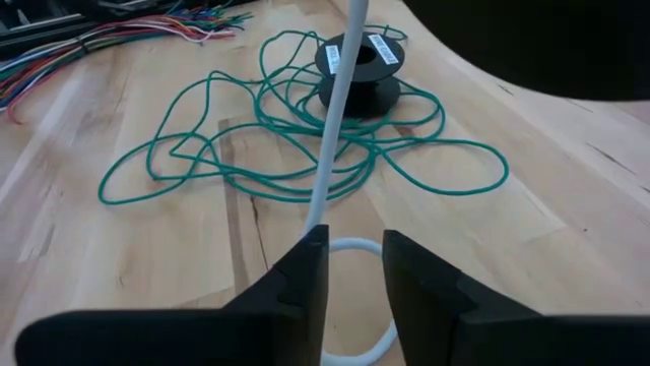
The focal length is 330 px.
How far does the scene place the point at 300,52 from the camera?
1.194 ft

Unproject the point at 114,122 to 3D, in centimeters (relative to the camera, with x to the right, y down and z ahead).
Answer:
(-20.3, -6.0, 31.1)

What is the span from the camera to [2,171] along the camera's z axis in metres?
0.278

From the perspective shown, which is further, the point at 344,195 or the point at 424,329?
the point at 344,195

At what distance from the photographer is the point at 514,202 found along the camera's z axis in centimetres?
18.6

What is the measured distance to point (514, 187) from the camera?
0.635ft

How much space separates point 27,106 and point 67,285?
0.291m

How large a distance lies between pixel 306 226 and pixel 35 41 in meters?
0.554

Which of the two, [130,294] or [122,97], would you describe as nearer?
[130,294]

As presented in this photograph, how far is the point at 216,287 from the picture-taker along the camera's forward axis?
6.85 inches

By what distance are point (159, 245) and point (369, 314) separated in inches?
5.18

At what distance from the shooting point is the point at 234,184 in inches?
8.96

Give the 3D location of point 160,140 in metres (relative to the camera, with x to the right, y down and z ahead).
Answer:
(-0.141, -0.038, 0.279)

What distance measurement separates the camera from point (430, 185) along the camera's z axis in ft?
0.668

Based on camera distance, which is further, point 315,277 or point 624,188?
point 624,188

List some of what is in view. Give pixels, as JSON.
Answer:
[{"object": "white cord", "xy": [340, 112]}]

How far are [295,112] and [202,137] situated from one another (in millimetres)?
79

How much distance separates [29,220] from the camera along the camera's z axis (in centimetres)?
23.1
